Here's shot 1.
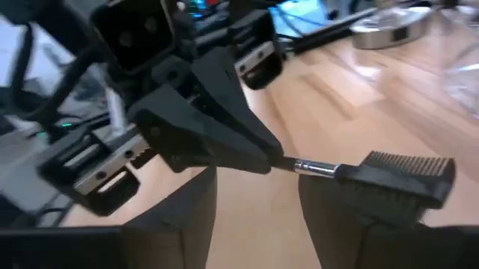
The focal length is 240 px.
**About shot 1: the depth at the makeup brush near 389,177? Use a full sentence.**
Measured from the camera, the makeup brush near 389,177 is 3.7in away.

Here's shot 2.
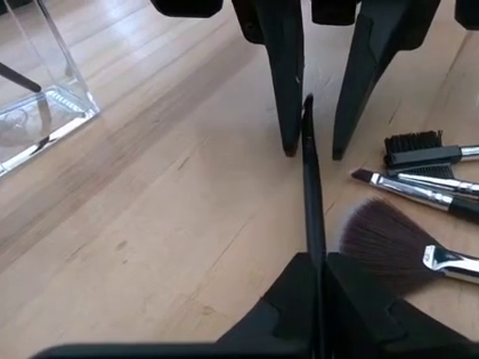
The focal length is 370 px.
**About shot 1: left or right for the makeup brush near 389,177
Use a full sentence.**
The side of the gripper that the makeup brush near 389,177 is on is the right.

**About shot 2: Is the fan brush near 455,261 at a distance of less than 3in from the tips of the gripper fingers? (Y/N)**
Y

